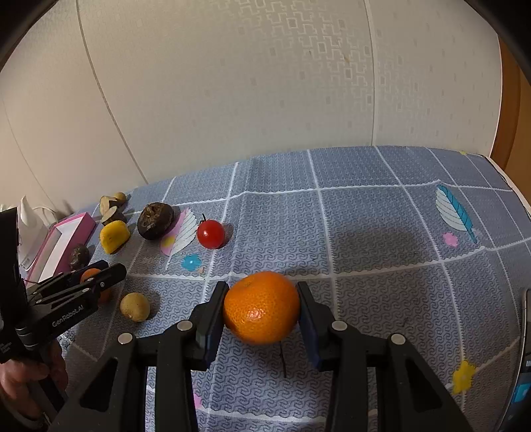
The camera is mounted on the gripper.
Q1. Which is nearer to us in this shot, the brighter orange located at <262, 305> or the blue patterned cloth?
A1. The brighter orange.

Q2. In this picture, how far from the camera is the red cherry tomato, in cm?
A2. 18 centimetres.

